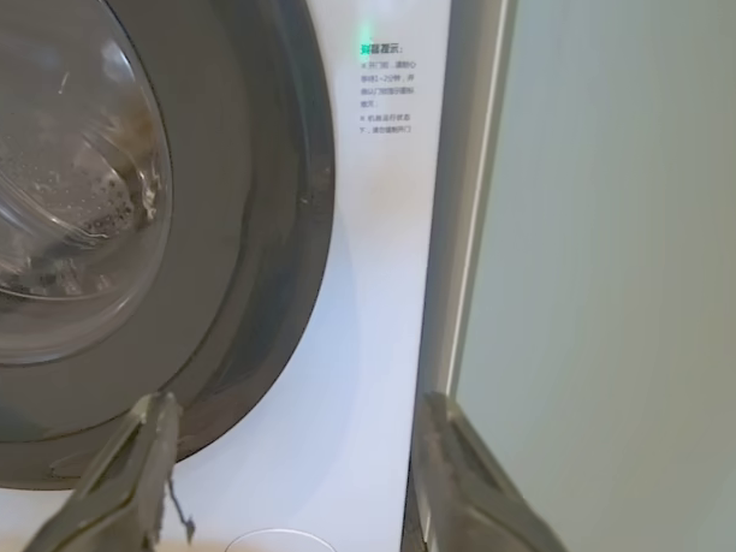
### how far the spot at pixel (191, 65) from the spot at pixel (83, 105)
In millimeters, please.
That's roughly 98 millimeters.

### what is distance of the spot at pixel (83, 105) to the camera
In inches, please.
Its depth is about 14.0 inches.

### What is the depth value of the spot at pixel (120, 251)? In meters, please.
The camera is 0.399 meters from the spot at pixel (120, 251).

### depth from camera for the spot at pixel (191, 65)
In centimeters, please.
That's 30.5 centimeters.

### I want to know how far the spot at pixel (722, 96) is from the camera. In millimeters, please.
Close to 386 millimeters.

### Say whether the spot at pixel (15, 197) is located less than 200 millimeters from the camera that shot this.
No

